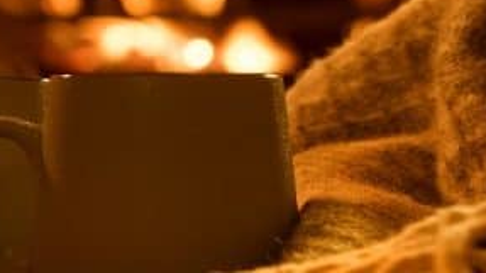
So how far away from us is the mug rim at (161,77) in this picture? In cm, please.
104.4 centimetres
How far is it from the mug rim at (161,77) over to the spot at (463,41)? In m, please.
0.118 metres
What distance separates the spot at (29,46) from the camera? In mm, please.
1920 millimetres
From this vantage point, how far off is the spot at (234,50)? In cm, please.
191.3 centimetres
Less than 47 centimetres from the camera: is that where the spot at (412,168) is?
no
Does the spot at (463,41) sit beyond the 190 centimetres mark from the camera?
no
